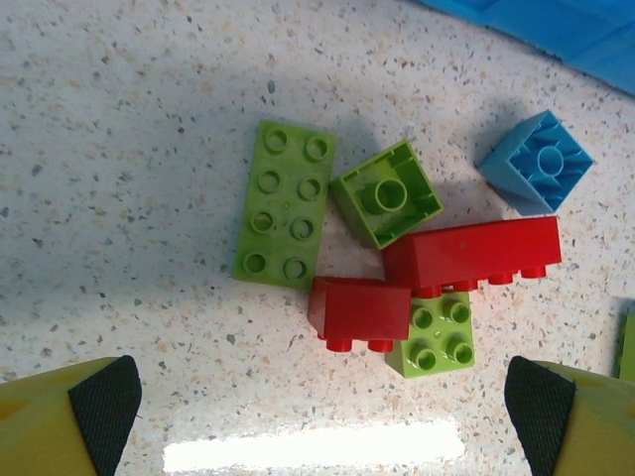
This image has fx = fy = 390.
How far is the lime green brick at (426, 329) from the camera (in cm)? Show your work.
True span ≈ 2.9 cm
Edge pixels: (422, 299), (434, 372)
Span in pixels = √((434 - 422)² + (372 - 299)²) = 74 px
Depth = focal length · true span / span in pixels = 390 · 2.9 / 74 = 15.3 cm
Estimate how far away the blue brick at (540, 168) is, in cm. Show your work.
True span ≈ 3.7 cm
Edge pixels: (507, 134), (567, 195)
Span in pixels = √((567 - 507)² + (195 - 134)²) = 86 px
Depth = focal length · true span / span in pixels = 390 · 3.7 / 86 = 16.8 cm
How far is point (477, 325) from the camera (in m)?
0.179
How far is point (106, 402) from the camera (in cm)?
8.0
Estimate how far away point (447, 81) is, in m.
0.178
